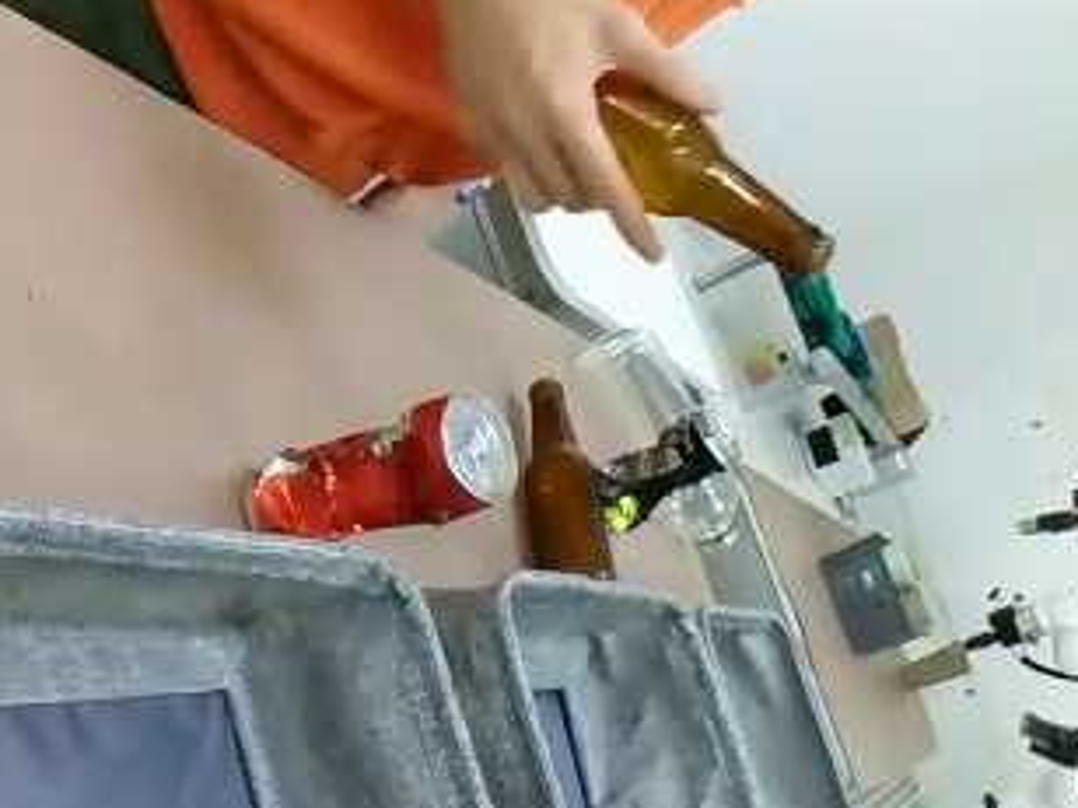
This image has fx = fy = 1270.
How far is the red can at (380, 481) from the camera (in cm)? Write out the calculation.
Physical span ≈ 4.4 cm
Edges: (364, 432), (395, 525)
Span in the image = √((395 − 364)² + (525 − 432)²) = 98 px
Distance = focal length × physical span ÷ span in the image = 1270 × 4.4 ÷ 98 = 57.0 cm
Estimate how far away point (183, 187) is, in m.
0.644
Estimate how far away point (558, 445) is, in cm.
92.9
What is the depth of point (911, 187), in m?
3.260
